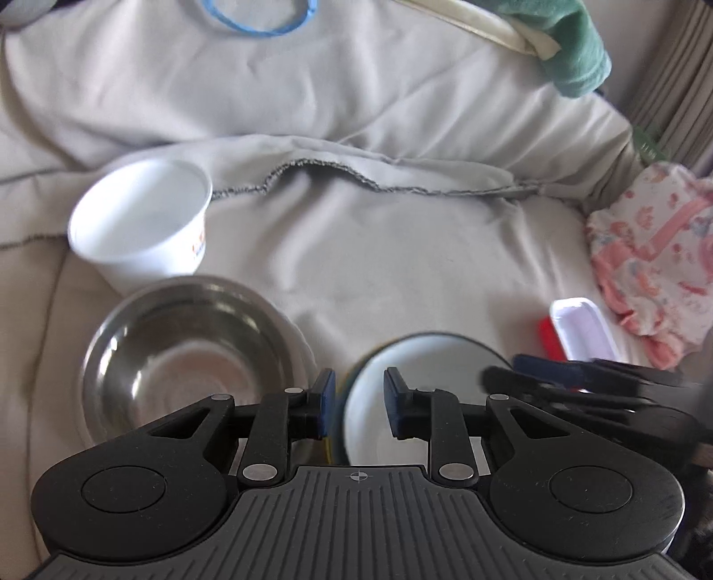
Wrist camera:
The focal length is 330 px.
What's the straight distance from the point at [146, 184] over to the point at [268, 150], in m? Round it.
0.19 m.
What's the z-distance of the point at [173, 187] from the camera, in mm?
300 mm.
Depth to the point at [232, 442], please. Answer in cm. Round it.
8 cm.
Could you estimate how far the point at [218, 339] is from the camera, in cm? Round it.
25 cm.
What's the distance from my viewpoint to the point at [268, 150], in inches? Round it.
17 in.
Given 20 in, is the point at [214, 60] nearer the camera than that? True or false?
True.
